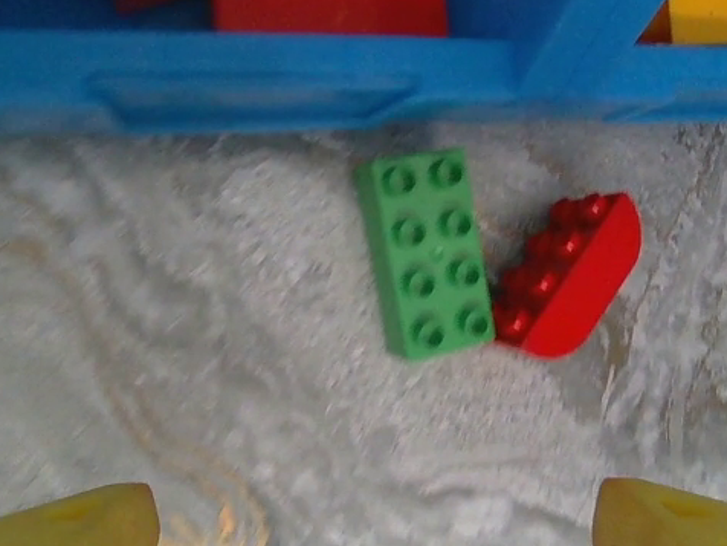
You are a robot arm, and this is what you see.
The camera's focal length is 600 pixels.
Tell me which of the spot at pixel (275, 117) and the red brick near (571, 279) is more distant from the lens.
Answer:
The red brick near (571, 279).
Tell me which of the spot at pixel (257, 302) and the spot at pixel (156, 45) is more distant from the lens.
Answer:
The spot at pixel (257, 302).
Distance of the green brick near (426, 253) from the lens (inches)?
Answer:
Around 7 inches.
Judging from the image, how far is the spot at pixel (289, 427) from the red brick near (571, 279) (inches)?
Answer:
Around 4 inches.
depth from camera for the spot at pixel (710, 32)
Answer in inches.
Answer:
Around 8 inches.
